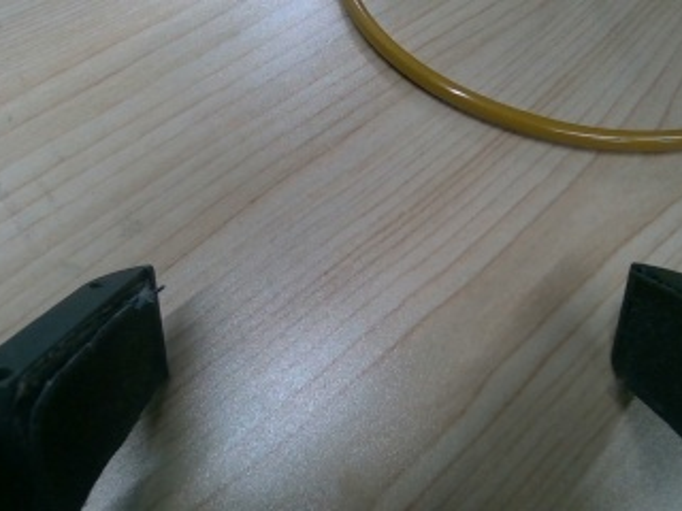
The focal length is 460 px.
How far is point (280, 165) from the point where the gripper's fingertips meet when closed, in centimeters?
4.1

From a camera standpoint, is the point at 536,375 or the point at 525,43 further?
the point at 525,43

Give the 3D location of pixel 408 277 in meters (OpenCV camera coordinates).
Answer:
(0.015, 0.005, 0.107)

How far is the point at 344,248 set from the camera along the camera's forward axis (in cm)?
11.0

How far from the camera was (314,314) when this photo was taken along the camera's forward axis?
10.3cm

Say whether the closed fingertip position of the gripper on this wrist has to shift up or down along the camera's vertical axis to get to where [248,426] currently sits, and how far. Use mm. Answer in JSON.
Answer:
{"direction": "down", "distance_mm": 27}

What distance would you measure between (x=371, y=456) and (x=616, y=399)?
2.02 inches

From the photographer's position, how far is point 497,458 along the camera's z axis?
3.52 inches

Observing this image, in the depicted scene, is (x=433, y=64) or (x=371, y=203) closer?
(x=371, y=203)

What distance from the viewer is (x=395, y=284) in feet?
0.347

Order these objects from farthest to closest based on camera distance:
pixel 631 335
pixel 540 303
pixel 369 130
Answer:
pixel 369 130, pixel 540 303, pixel 631 335

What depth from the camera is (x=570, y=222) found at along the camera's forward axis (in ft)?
0.369

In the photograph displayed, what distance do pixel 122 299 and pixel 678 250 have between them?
0.393 ft

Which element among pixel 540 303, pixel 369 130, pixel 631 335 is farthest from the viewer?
pixel 369 130

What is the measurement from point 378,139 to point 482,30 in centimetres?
5.4

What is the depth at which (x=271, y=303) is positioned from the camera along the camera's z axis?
4.10 inches

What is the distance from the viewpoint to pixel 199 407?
0.094 meters

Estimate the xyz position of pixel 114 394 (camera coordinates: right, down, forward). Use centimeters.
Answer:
(-3.4, 2.1, 6.9)

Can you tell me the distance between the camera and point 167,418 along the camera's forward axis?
0.305ft

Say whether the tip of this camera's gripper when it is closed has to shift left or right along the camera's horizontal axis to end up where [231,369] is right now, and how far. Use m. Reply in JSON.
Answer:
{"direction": "left", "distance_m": 0.032}

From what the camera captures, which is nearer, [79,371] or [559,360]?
[79,371]

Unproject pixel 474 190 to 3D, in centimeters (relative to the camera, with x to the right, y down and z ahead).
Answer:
(3.4, -1.6, 11.7)

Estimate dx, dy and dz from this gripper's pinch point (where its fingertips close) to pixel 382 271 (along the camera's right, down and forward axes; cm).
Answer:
(0.0, -0.4, -0.6)

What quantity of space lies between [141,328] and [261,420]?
0.032m

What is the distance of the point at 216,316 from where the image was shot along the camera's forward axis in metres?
0.103

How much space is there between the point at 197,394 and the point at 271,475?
0.022m
